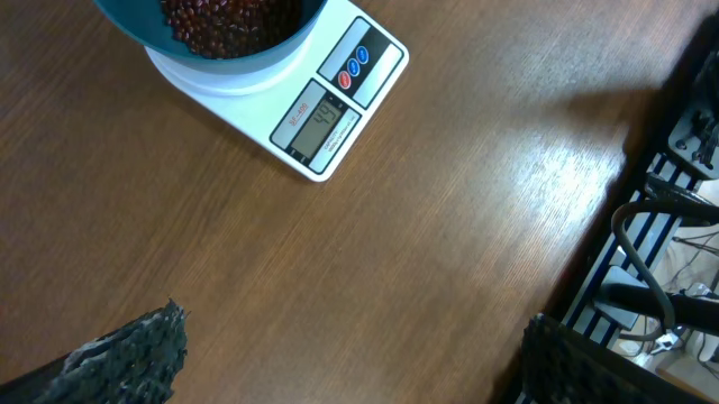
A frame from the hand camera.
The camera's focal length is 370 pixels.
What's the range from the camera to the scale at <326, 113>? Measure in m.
0.324
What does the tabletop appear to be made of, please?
Wood or wood-look laminate
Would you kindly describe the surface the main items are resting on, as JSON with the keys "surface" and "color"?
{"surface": "tabletop", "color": "brown"}
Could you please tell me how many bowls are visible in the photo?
There is one bowl.
